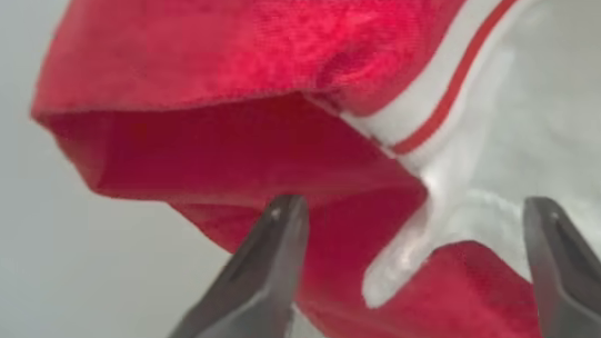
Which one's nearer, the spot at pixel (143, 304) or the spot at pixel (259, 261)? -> The spot at pixel (259, 261).
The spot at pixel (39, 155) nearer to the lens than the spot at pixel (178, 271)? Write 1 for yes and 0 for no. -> 1
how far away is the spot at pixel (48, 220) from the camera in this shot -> Roughly 54.9 cm.
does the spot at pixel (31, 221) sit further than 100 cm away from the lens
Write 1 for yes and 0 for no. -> 0
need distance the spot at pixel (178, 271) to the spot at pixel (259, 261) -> Roughly 60.8 cm.
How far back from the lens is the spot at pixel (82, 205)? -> Roughly 56.5 cm.
